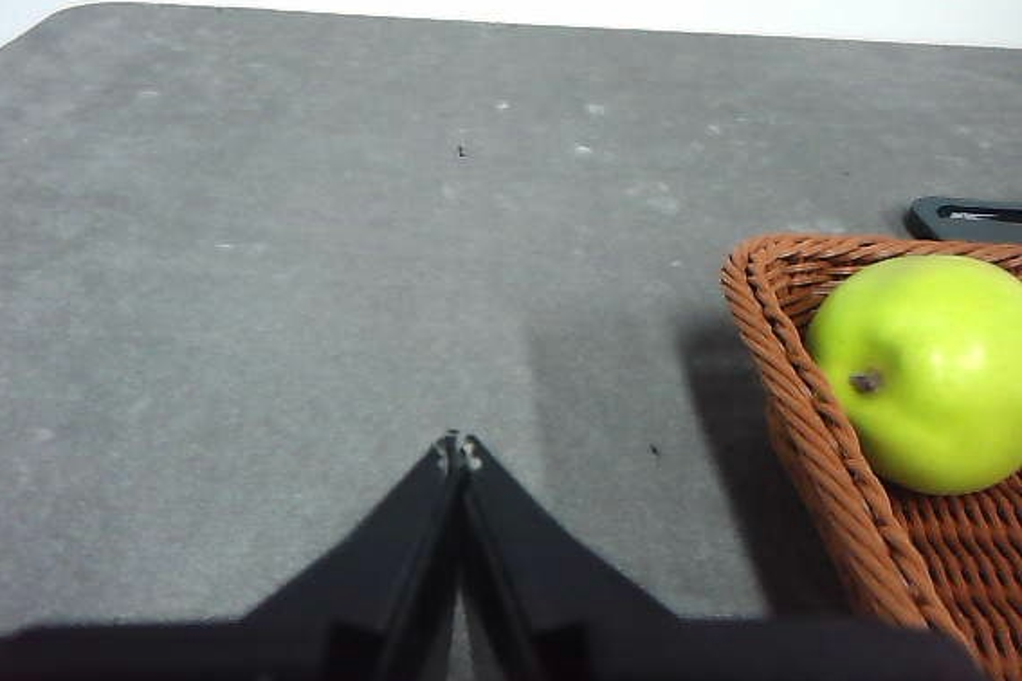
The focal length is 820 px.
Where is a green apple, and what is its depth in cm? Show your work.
Location: (916, 341)
Endpoints: (914, 256), (914, 489)
Span in pixels = 489 - 256 = 233 px
Actual span ≈ 7.0 cm
Distance = focal length · actual span / span in pixels = 820 · 7.0 / 233 = 24.6 cm
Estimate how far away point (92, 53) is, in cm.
61.0
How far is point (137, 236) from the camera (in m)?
0.40
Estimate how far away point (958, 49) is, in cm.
73.1
